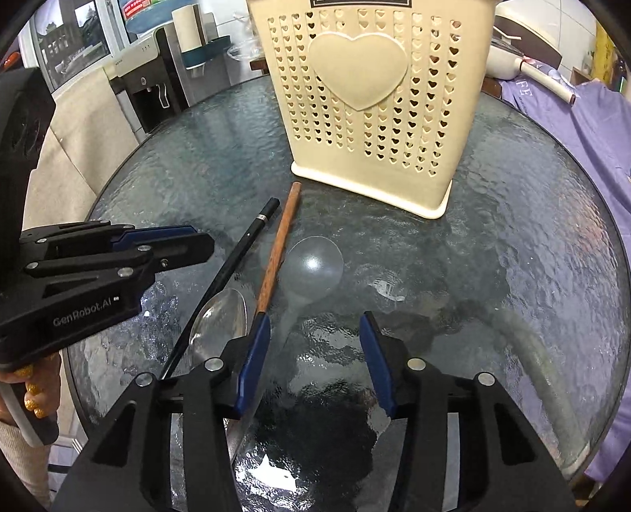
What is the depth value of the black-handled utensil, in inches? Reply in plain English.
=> Estimated at 6.4 in.
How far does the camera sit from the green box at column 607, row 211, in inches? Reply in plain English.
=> No green box in view, so I can't say.
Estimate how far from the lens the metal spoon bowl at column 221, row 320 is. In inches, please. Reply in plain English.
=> Estimated at 4.9 in.
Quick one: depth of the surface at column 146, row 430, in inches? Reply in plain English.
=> Looks like 1.6 in.
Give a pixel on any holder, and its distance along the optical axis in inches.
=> column 377, row 96, 4.5 in
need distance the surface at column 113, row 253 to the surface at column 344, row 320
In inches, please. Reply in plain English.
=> Straight line: 4.9 in.
